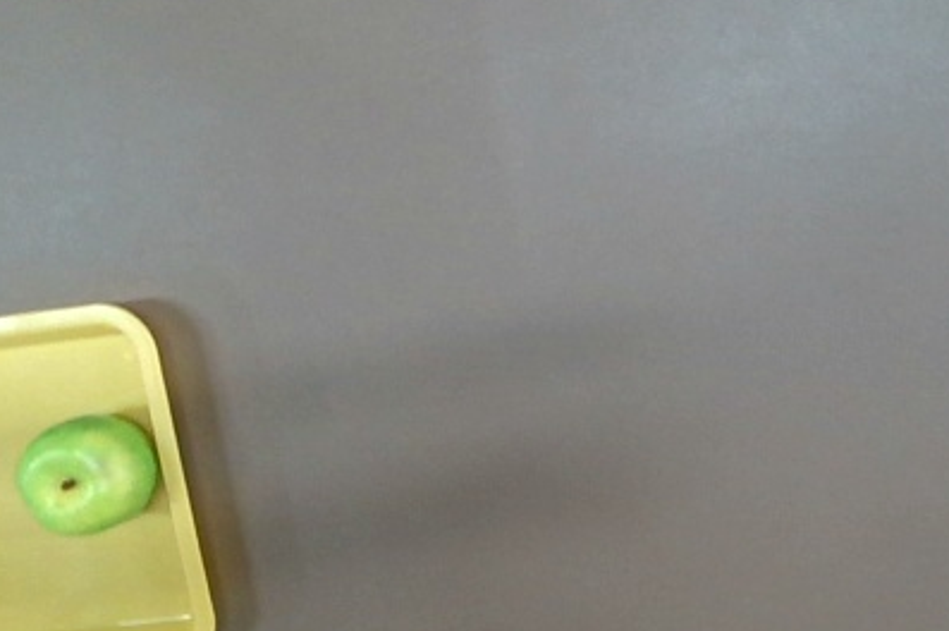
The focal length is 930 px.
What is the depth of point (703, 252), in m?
0.617
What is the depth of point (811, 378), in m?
0.630
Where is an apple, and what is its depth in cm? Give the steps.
Position in the image: (87, 476)
Edge pixels: (66, 420), (109, 527)
Size in the image = √((109 − 66)² + (527 − 420)²) = 115 px
True size ≈ 7.5 cm
Depth = focal length × true size ÷ size in the image = 930 × 7.5 ÷ 115 = 60.7 cm
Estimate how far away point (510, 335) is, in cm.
63.3
